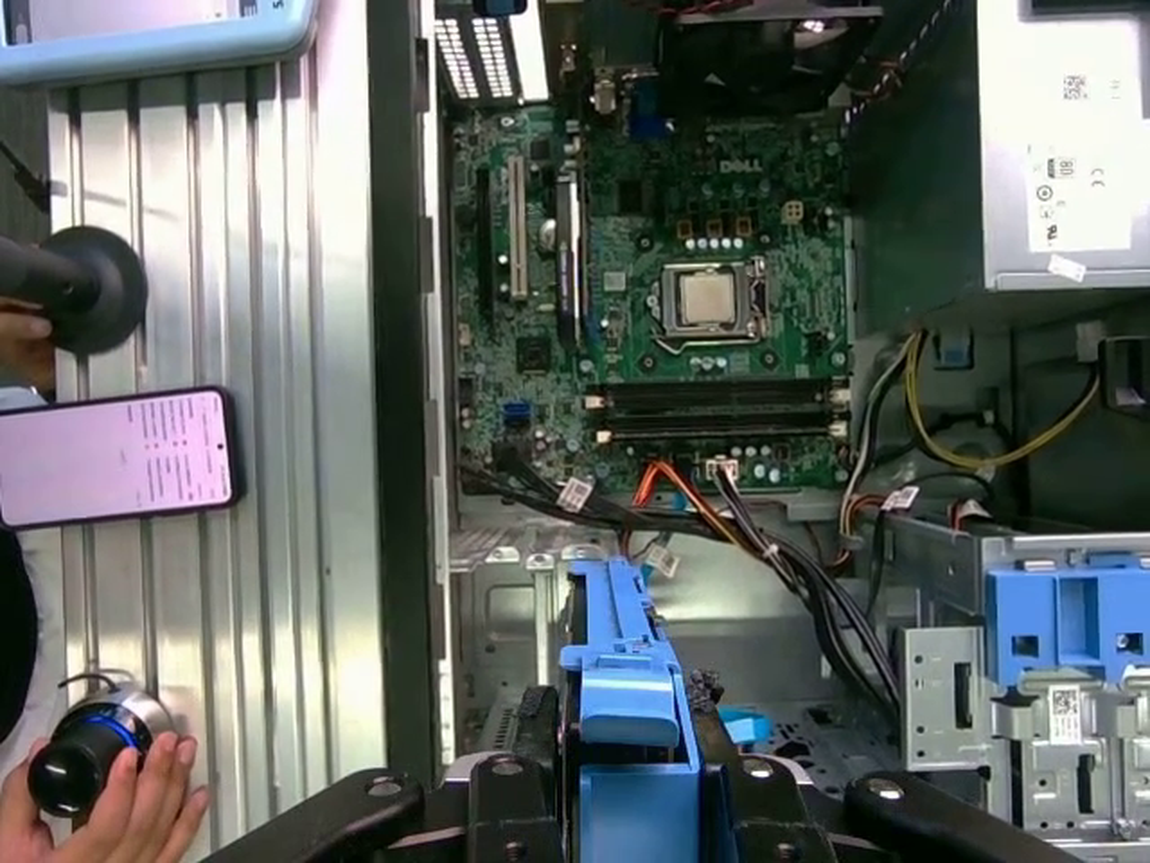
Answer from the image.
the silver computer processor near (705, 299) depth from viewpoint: 438 millimeters.
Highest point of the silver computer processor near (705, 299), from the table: 18 millimeters.
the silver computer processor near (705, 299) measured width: 36 millimeters.
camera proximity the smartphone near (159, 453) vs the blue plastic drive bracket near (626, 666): The blue plastic drive bracket.
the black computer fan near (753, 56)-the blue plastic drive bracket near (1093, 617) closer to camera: The blue plastic drive bracket.
